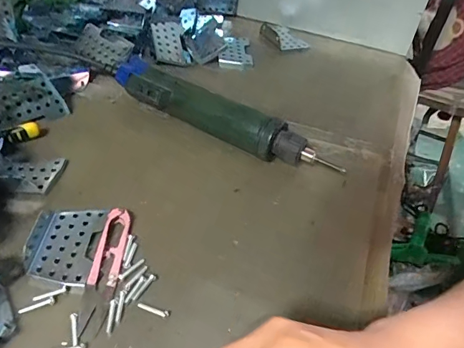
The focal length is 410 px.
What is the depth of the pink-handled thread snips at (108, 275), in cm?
30.8
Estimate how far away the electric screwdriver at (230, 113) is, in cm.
42.3
